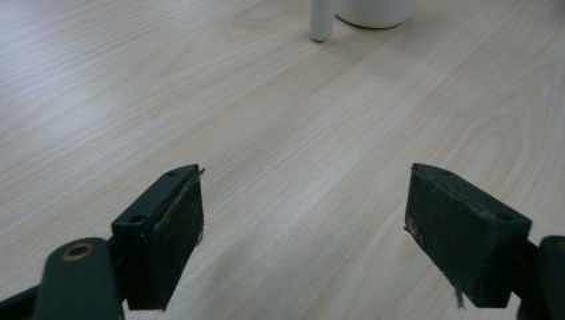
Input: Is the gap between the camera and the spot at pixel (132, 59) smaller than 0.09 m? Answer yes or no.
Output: No
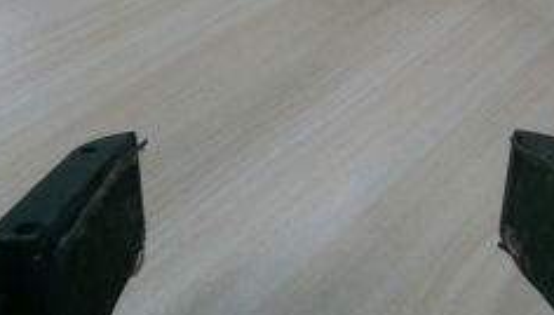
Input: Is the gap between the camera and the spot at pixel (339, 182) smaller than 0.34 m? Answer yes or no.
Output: Yes
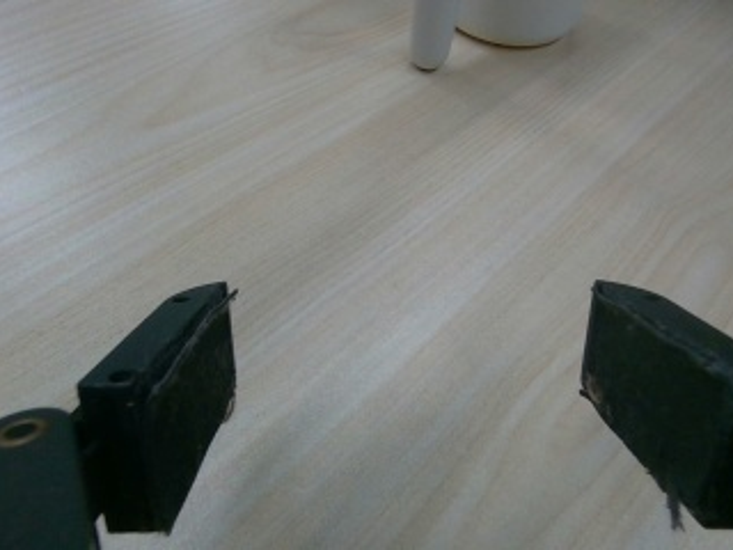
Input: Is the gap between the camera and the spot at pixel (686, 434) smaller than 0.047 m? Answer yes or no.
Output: No
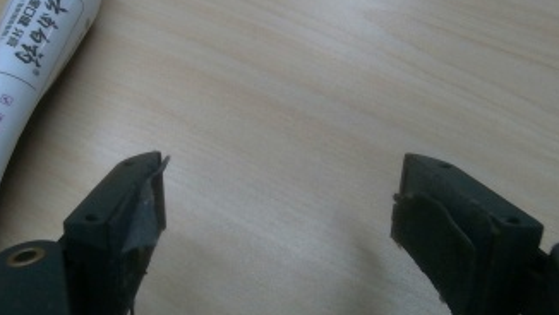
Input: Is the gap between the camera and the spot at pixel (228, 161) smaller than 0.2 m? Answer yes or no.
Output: Yes
